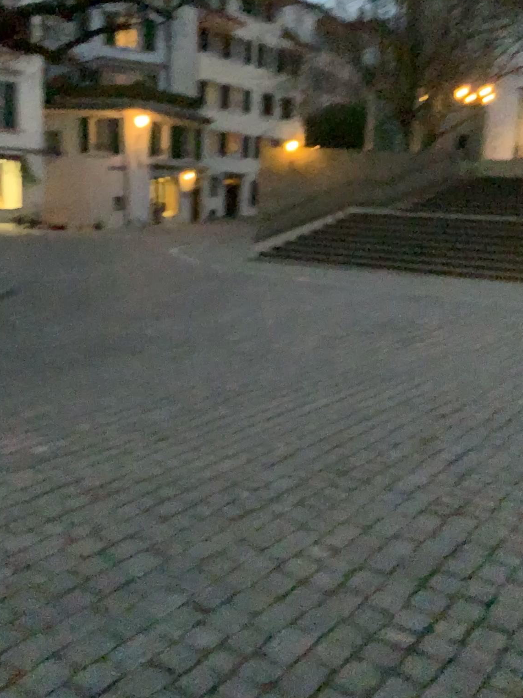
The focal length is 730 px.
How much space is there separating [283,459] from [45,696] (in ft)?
7.14

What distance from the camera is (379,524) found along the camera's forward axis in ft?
10.7

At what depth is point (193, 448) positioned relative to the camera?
4215 millimetres

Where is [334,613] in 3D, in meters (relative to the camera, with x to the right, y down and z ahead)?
(0.25, 0.89, 2.51)

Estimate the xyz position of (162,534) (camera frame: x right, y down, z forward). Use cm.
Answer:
(-41, 77, 307)

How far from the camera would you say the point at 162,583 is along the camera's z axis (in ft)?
8.78

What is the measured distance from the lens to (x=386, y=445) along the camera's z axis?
438 cm

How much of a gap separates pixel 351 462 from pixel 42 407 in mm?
2136

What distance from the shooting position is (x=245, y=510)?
11.0 ft

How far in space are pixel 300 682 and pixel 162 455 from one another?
2.07m

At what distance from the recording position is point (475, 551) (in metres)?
3.01

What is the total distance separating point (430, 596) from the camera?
264cm

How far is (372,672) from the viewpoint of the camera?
2201 mm

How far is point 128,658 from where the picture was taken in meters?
2.23

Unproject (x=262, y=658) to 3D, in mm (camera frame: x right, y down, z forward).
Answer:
(3, 933, 2248)
